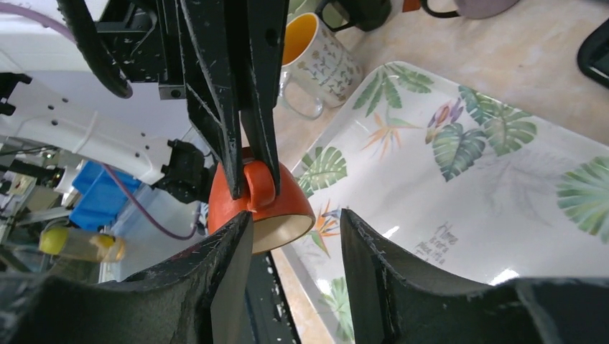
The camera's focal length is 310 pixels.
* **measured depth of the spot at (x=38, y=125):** 14.7 in
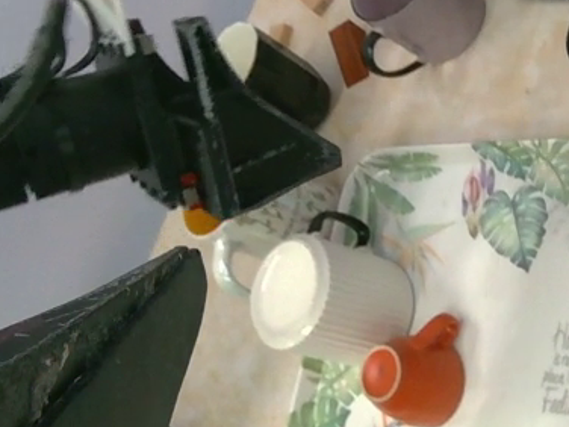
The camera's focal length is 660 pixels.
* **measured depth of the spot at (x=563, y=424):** 15.5 in
